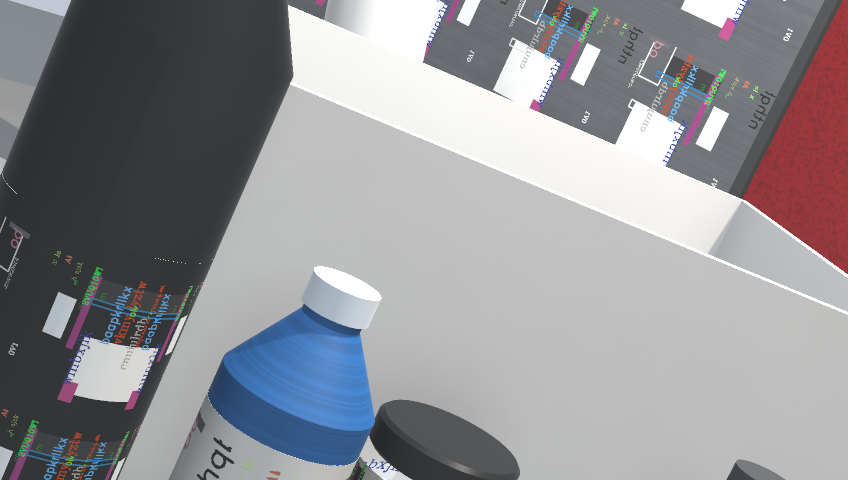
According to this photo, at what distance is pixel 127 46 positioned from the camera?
583mm

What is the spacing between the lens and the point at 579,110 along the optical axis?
51.38 inches

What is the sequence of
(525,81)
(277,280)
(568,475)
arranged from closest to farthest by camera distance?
(277,280)
(568,475)
(525,81)

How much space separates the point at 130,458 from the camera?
73.1 centimetres

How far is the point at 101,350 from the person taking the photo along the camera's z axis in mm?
610

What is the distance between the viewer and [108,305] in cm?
60.5

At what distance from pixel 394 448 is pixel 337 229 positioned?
0.103m

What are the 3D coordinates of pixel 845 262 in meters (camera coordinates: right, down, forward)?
(0.520, 0.028, 2.020)

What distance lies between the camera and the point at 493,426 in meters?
0.760

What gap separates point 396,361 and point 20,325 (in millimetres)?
195

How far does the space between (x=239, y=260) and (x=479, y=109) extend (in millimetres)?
340

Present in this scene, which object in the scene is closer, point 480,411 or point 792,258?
point 480,411

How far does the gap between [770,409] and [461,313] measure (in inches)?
6.42

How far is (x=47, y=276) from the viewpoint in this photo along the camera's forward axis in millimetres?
600

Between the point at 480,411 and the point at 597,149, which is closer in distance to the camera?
the point at 480,411

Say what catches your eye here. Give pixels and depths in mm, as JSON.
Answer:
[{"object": "bottle", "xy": [290, 394], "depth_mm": 645}]

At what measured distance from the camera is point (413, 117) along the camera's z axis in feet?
3.326

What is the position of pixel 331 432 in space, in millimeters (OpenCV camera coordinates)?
(-37, 76, 648)
